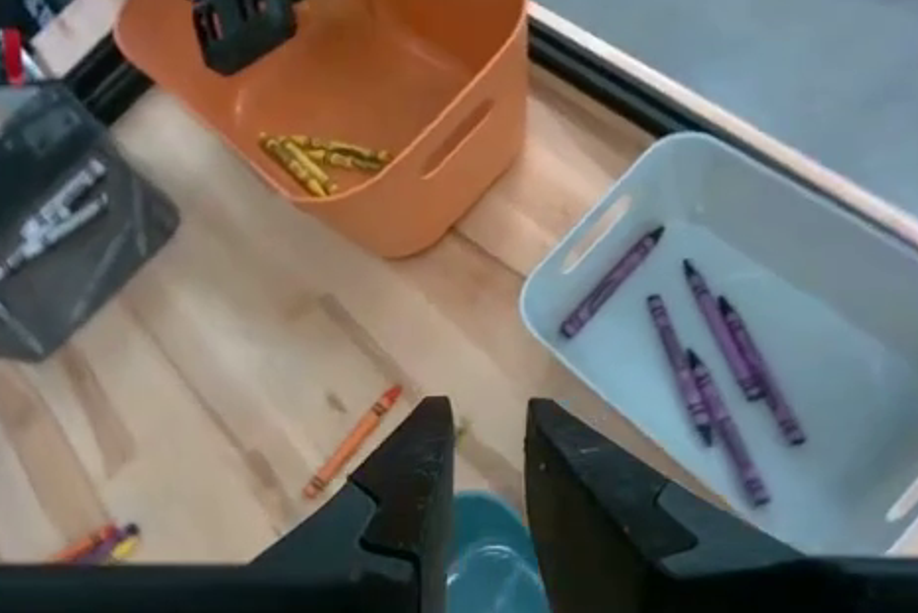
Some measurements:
Question: Where should a robot be, right or left of the white bin seen at (905, 357), to pull it away from the side edge of the picture it's nearest?
Answer: left

Question: Suppose the purple crayon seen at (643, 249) were carried across to the other side of the gripper. Would the gripper then be to the right of it, as the camera sees it?
Answer: yes

Question: Should a planner that only sees the right half of the picture be able to grasp the purple crayon?
Answer: yes

